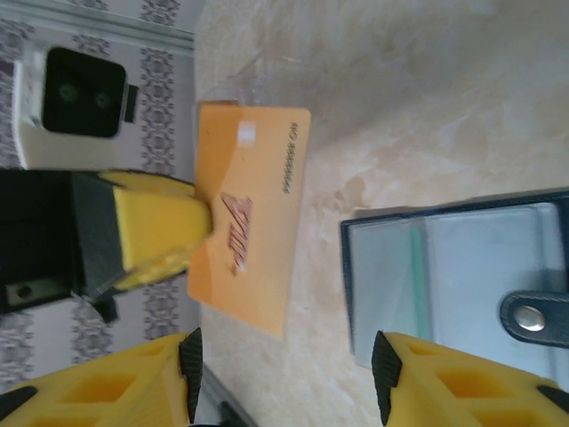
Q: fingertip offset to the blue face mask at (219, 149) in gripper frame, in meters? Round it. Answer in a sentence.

No blue face mask in view, so I can't say.

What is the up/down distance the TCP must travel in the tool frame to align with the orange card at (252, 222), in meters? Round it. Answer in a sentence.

That's 0.01 metres up, gripper frame.

